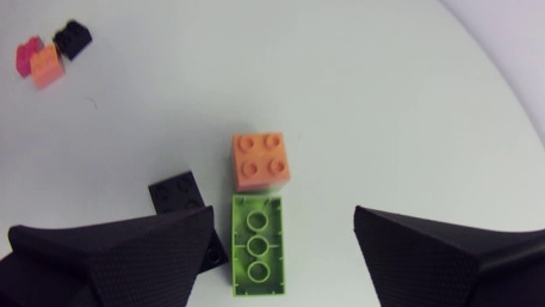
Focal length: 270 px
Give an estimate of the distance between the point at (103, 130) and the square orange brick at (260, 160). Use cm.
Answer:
13.1 centimeters
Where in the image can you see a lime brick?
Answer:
(256, 243)
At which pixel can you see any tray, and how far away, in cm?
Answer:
The camera can't see the tray from here.
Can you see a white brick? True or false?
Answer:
False
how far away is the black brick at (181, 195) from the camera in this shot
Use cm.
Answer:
16.4 centimeters
